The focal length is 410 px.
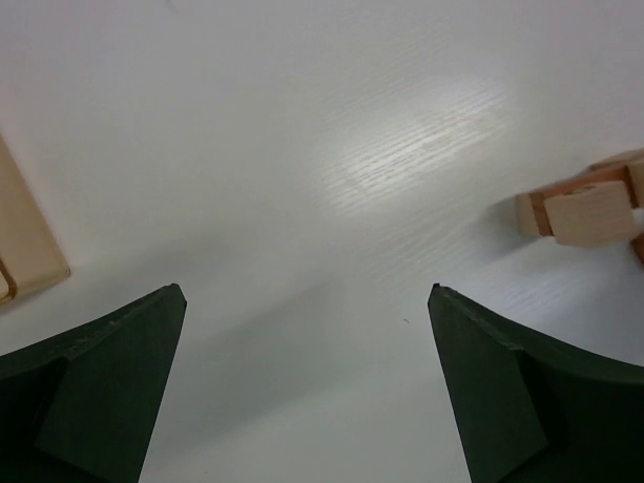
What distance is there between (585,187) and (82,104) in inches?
12.57

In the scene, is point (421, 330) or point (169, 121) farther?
point (421, 330)

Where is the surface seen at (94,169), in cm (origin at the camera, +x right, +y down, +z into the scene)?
(-15.1, -4.8, 27.1)

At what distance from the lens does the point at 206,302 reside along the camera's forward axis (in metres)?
0.28

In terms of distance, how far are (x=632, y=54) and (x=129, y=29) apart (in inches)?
13.91

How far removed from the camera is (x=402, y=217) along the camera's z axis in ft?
0.95

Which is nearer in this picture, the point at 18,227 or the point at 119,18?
the point at 18,227

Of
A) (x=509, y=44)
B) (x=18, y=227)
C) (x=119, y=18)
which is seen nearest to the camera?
(x=18, y=227)

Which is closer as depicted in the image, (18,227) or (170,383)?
(18,227)

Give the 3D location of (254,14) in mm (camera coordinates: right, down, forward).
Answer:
(-45, -152, 274)

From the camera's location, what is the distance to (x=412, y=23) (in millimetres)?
283

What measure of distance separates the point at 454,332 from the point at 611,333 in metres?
0.26

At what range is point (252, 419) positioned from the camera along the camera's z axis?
11.39 inches

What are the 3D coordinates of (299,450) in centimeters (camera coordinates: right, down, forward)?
(-1.6, 15.1, 29.3)

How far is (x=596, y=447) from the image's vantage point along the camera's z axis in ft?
0.20

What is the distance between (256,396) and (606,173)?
10.72 inches

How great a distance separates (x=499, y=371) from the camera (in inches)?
3.63

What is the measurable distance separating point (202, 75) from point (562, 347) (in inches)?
10.41

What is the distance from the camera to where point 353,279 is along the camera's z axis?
11.39 inches

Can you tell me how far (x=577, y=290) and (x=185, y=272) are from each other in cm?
28.5

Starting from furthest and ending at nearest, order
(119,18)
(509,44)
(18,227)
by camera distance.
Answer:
(509,44) > (119,18) > (18,227)

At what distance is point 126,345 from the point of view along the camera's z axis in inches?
4.23

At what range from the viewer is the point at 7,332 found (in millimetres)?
272
